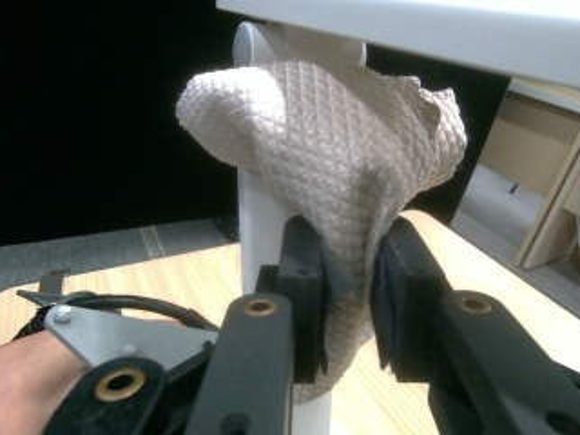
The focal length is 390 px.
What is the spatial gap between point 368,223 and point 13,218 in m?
1.058

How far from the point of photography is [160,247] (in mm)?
1579

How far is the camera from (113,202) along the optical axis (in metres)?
0.981

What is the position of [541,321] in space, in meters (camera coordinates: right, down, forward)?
(0.305, 0.127, 0.460)

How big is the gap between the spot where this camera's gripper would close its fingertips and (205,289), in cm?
35.3

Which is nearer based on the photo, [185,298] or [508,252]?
[185,298]

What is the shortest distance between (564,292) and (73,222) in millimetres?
1819

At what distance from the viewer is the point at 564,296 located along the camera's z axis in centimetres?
157.0

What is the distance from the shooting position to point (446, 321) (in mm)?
66

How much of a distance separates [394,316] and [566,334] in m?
0.493

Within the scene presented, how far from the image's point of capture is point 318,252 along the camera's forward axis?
0.084 metres

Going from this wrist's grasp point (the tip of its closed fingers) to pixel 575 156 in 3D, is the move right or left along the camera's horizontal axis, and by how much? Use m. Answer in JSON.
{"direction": "right", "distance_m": 1.085}

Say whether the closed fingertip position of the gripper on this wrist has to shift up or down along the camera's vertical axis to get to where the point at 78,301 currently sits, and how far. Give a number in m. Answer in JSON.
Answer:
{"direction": "down", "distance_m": 0.031}

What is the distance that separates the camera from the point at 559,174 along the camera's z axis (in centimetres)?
152.0

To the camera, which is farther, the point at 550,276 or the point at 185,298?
the point at 550,276

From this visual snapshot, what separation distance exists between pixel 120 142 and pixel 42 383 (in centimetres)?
82.8

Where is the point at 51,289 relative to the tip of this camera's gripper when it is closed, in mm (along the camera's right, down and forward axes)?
(-257, 64, 298)

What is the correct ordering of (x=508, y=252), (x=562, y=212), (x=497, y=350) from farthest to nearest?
(x=508, y=252) > (x=562, y=212) > (x=497, y=350)

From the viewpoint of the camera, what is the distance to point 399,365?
7.8 cm

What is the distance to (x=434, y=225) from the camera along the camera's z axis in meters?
0.630

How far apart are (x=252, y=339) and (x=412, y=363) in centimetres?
3.5

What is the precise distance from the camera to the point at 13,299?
39.4 centimetres

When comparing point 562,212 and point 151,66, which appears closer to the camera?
point 151,66

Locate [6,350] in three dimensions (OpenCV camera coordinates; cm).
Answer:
(-12.6, 6.0, 18.0)

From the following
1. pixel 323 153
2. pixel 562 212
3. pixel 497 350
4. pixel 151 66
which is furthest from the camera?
pixel 562 212

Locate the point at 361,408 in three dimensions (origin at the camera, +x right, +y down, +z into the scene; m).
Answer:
(0.062, 0.166, 0.338)

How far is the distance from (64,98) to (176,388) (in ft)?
3.068
